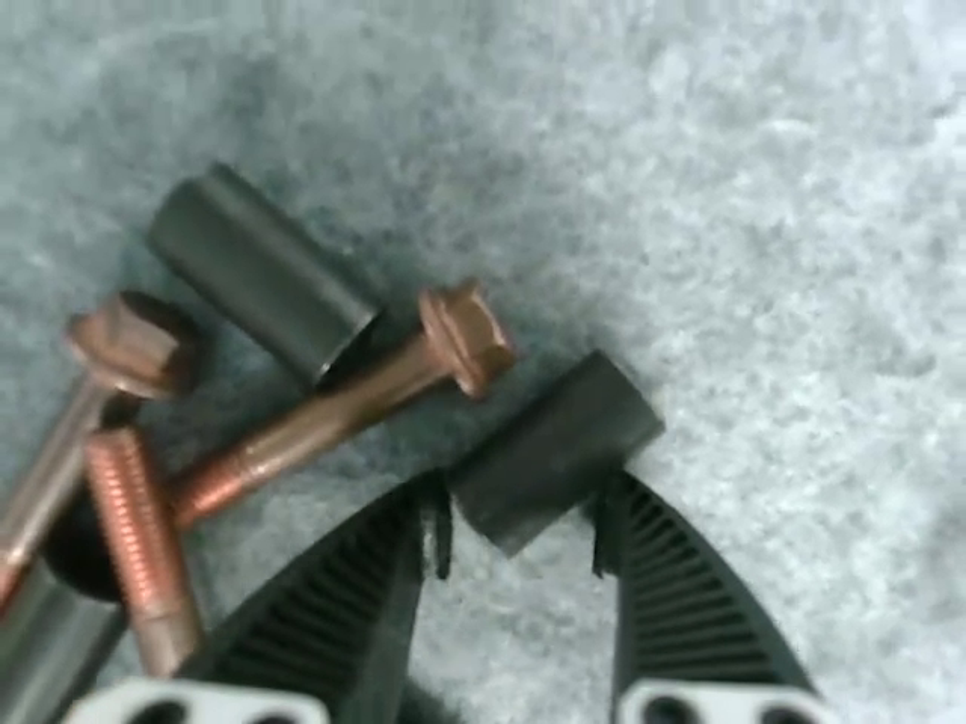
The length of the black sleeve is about 35 millimeters.
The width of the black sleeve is 19 millimeters.
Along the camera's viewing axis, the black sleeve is 110 millimeters out.
